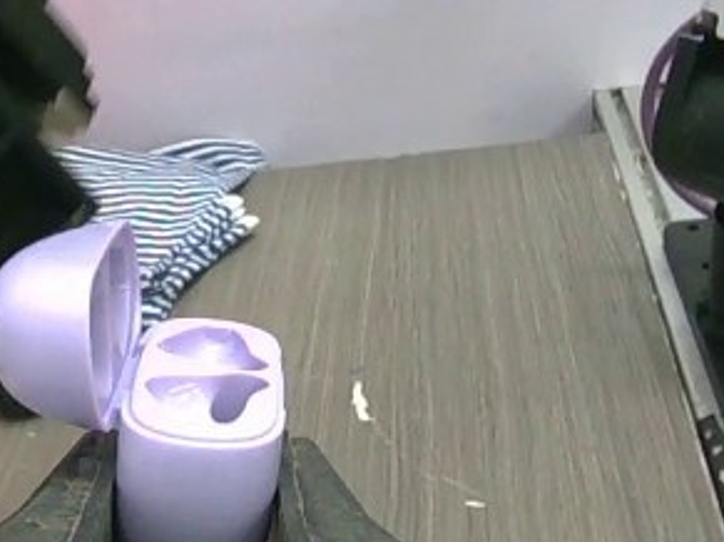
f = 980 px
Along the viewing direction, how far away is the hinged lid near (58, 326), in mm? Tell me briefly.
The depth is 112mm.

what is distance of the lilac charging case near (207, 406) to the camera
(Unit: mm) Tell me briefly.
The lilac charging case near (207, 406) sits about 122mm away.

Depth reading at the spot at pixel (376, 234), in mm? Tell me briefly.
643mm from the camera.

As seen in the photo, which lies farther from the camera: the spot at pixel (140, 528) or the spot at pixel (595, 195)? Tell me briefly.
The spot at pixel (595, 195) is further.

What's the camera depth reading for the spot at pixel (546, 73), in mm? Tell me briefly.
Looks like 768mm.

